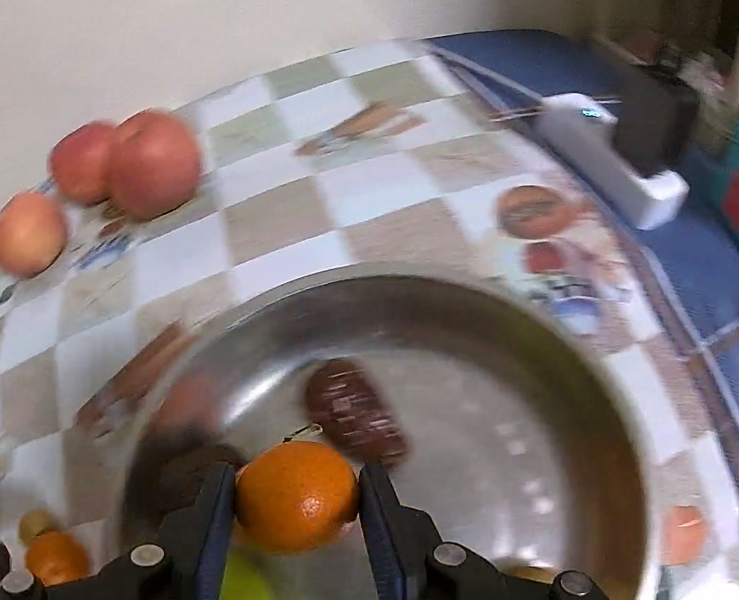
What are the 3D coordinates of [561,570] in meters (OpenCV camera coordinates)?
(0.089, 0.109, 0.146)

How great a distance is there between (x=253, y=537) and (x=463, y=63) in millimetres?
404

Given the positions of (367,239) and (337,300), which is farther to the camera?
(367,239)

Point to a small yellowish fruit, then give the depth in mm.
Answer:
[34, 522], 158 mm

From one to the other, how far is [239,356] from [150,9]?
0.342 m

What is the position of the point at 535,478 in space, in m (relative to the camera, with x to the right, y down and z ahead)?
(0.077, 0.075, 0.171)

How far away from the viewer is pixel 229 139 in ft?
1.105

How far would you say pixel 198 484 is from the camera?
0.508 ft

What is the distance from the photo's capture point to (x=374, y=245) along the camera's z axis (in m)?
0.239

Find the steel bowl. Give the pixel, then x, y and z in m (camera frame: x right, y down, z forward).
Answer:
(611, 385), at (0.103, 0.031, 0.159)

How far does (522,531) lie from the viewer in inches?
6.30

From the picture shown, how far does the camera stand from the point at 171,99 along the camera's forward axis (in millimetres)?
372

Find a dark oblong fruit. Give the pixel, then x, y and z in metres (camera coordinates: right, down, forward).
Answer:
(353,414), at (-0.006, 0.046, 0.171)

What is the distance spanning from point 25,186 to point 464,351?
1.566 feet

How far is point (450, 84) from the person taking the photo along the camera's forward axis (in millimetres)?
343

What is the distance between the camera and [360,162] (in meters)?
0.287

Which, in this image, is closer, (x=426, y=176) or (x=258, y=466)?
(x=258, y=466)

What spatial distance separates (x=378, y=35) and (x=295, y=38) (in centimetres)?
8.7

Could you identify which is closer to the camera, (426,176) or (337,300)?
(337,300)

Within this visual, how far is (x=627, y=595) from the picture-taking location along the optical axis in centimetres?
11.6
